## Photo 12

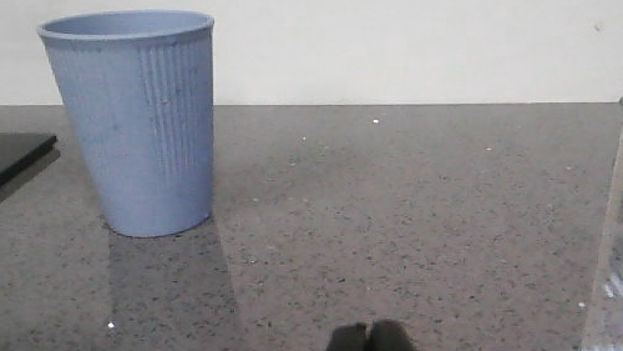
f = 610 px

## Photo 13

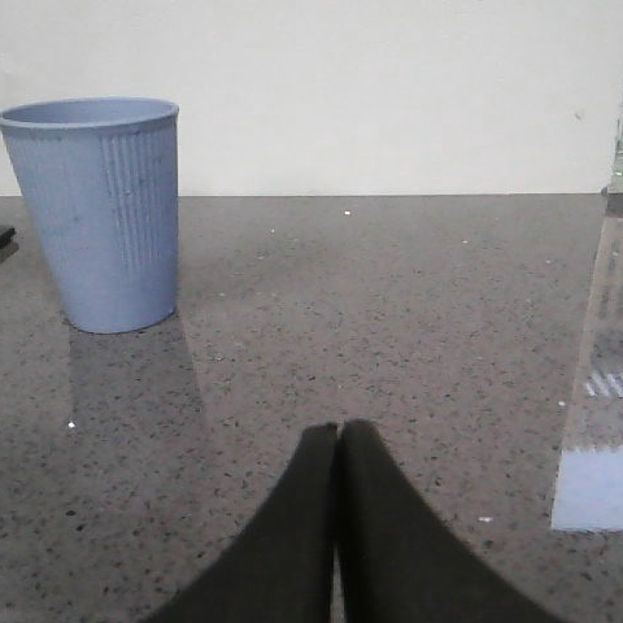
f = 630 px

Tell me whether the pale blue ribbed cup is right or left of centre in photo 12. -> Left
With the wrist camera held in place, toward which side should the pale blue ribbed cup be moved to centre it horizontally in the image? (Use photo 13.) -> Right
